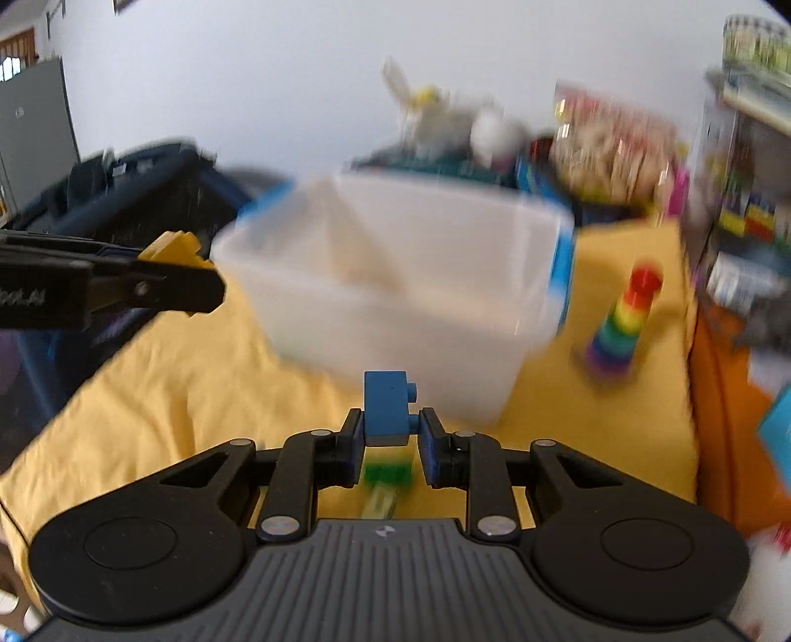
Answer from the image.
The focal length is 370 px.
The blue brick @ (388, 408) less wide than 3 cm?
yes
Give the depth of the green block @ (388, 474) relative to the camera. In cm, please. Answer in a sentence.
From where the picture was taken, the green block @ (388, 474) is about 25.0 cm away.
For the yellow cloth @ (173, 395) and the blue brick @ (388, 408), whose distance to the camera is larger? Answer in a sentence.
Of the yellow cloth @ (173, 395) and the blue brick @ (388, 408), the one with the larger depth is the yellow cloth.
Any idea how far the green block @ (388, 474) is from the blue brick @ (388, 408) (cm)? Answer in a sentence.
The estimated distance from the blue brick @ (388, 408) to the green block @ (388, 474) is 14.0 cm.
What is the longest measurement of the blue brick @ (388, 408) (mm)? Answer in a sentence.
Measured along its longest side, the blue brick @ (388, 408) is about 28 mm.
